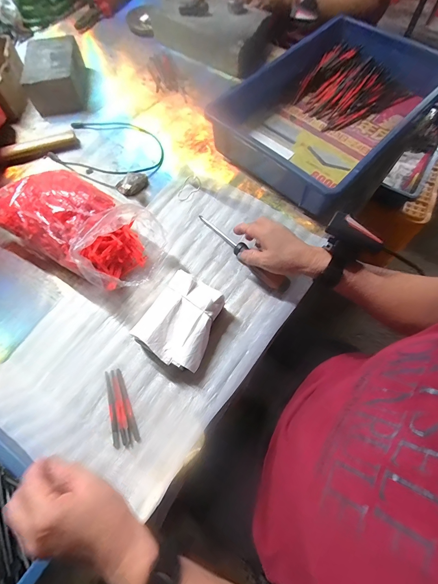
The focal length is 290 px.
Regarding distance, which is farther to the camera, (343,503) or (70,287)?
(70,287)

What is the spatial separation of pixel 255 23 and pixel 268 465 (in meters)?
0.907

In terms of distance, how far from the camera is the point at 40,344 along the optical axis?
440mm

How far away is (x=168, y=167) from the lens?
1.956 feet

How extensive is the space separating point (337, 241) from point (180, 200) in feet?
0.992

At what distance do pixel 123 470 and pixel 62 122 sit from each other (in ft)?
2.278

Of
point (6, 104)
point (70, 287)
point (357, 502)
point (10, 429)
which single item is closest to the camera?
point (357, 502)

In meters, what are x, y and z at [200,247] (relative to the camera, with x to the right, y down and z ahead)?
(-0.033, -0.074, 0.516)

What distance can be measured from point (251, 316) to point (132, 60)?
28.82 inches

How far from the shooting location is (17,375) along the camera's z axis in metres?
0.405

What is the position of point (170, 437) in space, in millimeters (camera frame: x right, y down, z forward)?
(-66, 195, 372)

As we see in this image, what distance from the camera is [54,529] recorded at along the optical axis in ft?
0.686

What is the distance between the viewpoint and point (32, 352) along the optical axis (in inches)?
17.00

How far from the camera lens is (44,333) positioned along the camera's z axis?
0.450m

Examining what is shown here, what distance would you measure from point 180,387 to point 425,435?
0.287m

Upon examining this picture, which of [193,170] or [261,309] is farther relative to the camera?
[193,170]

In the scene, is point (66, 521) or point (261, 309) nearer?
point (66, 521)

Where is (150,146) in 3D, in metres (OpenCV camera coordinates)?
(-0.140, -0.294, 0.627)

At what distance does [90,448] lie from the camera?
1.186ft

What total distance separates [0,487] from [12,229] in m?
0.367

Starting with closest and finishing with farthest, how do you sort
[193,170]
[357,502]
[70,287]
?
[357,502] → [70,287] → [193,170]

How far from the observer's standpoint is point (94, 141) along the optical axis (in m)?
0.634

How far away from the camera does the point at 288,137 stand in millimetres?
622
